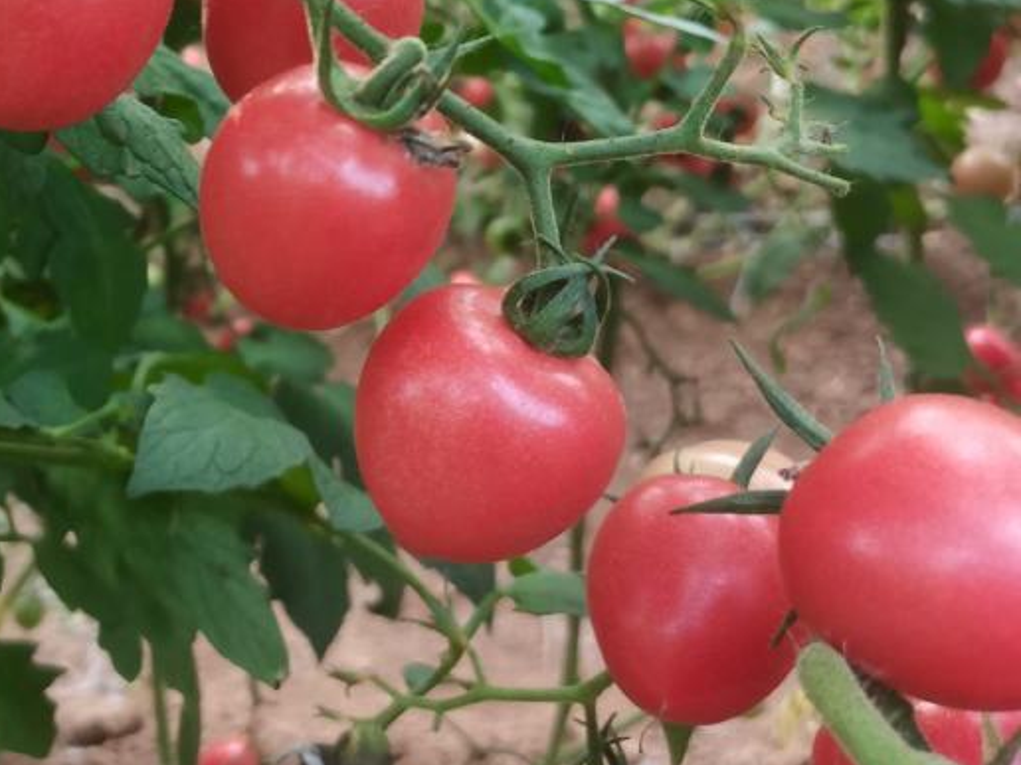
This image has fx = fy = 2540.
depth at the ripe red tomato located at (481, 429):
0.31 m
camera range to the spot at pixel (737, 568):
0.32 m
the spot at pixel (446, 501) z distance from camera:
0.31 m
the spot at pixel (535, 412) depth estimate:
0.31 m
